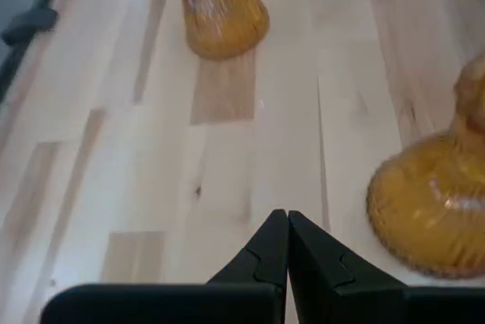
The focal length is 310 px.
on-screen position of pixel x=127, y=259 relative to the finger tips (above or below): below
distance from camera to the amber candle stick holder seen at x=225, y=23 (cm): 21.9
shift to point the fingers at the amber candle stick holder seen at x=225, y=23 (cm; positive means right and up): (-3.4, +7.8)
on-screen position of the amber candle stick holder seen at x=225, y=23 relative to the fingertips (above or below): above
